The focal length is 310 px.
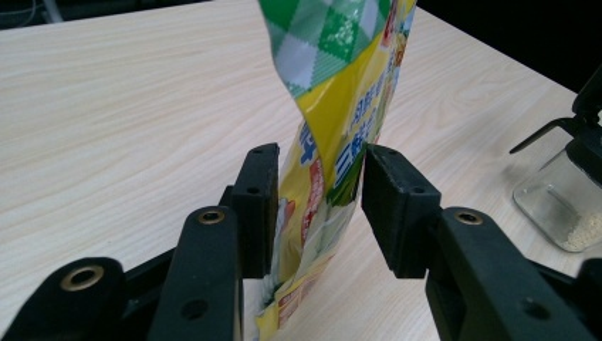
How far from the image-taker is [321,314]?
0.652 feet

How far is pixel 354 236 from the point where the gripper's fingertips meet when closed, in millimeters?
138

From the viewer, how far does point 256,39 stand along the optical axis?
0.408 m

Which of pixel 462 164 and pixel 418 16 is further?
pixel 418 16

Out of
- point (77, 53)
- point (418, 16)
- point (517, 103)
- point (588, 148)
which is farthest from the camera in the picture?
point (418, 16)

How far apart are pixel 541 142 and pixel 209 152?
15.40 inches

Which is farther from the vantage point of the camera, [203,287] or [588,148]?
[588,148]

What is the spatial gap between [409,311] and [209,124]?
0.227 m

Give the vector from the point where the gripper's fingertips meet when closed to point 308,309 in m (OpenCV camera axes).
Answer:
(-0.005, 0.082, 0.086)

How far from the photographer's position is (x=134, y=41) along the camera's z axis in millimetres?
353

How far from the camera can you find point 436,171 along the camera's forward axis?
1.005ft

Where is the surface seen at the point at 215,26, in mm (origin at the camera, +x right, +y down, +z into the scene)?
(-115, -193, 411)

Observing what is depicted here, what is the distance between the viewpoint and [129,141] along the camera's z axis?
259mm

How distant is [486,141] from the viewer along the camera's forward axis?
35.6 cm

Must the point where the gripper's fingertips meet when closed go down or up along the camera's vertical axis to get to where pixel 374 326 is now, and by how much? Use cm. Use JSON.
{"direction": "down", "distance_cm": 9.4}

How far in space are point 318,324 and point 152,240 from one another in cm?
12.3

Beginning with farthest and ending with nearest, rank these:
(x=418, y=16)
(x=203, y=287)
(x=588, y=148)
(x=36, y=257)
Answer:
1. (x=418, y=16)
2. (x=588, y=148)
3. (x=36, y=257)
4. (x=203, y=287)

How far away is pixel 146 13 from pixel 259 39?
0.489 ft

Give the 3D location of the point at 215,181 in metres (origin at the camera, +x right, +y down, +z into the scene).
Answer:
(-0.069, 0.008, 0.249)

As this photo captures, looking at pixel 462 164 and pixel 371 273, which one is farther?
pixel 462 164

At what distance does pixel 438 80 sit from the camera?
1.403ft

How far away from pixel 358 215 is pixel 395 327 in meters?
0.086

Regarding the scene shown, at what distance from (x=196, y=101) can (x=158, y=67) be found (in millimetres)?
70

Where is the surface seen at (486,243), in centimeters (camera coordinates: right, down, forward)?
(3.9, 1.5, 6.4)

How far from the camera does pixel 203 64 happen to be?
34.9cm

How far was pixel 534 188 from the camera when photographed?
27.8cm

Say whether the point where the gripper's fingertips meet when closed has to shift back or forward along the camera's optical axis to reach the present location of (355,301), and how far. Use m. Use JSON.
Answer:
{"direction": "forward", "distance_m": 0.095}
